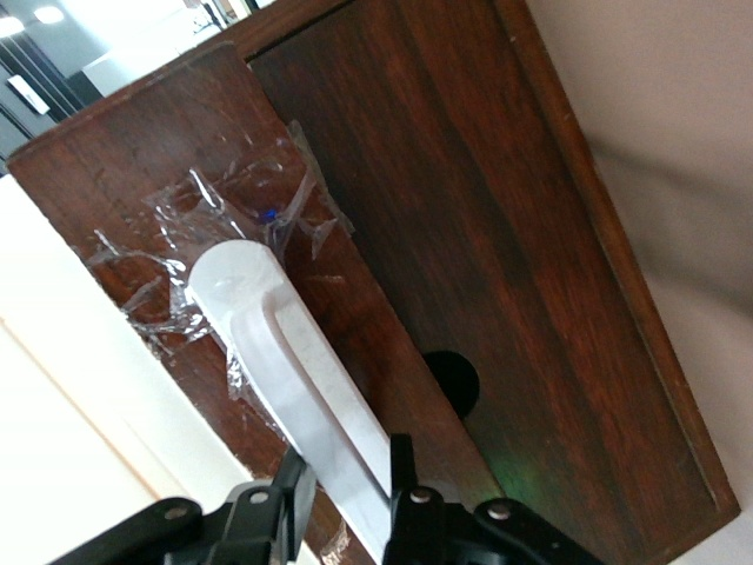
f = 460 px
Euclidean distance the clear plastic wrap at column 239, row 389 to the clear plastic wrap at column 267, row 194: 7.0 centimetres
